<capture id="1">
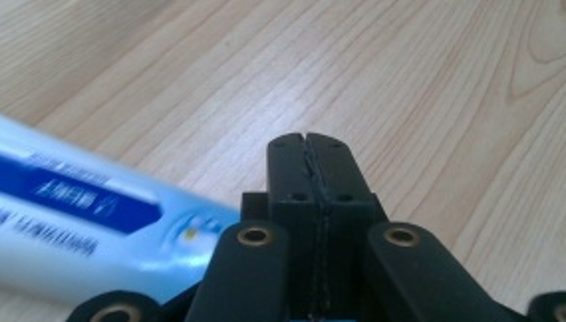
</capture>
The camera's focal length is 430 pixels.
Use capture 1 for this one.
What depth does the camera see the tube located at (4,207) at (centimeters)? 10.8 cm
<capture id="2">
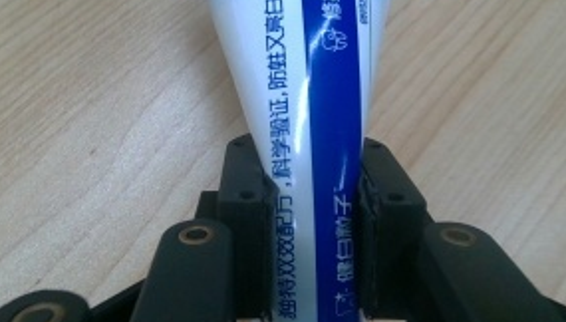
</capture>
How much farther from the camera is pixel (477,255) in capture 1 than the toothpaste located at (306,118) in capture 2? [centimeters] 6.4 cm
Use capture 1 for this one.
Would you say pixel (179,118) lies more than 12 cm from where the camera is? Yes
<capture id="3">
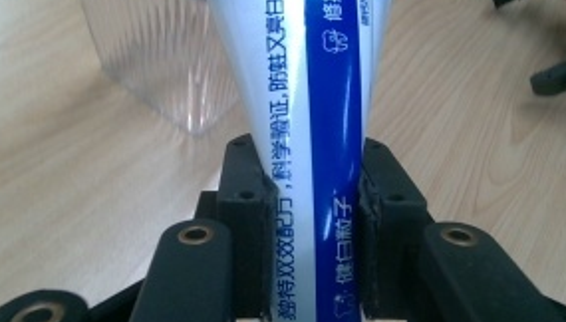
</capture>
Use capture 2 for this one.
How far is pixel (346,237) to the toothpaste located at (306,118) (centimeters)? 2.6 cm
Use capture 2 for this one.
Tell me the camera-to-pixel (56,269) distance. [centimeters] 12.1 cm
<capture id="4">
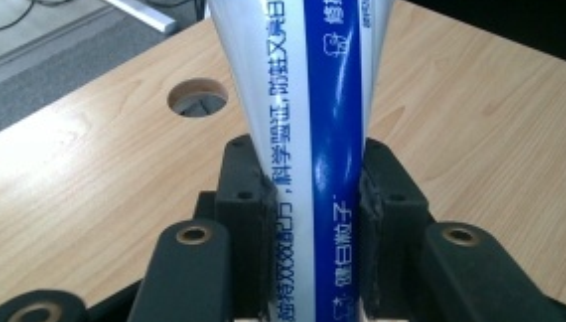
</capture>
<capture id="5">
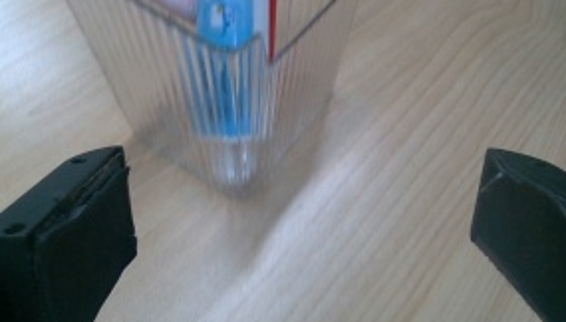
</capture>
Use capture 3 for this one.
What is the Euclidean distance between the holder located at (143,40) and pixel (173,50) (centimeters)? 1.9 cm
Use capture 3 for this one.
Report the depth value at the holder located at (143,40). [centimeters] 21.0 cm
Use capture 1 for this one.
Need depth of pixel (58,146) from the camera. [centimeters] 12.3 cm
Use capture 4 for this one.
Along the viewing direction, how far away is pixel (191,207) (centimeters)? 27.6 cm
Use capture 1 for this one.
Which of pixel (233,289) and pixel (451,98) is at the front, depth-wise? Pixel (233,289)
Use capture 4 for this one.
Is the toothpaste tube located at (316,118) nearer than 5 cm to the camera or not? No
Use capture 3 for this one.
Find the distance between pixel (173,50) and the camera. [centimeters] 20.2 cm
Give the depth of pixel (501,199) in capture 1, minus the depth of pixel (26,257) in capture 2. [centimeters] 4.3 cm
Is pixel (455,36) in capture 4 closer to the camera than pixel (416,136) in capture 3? No
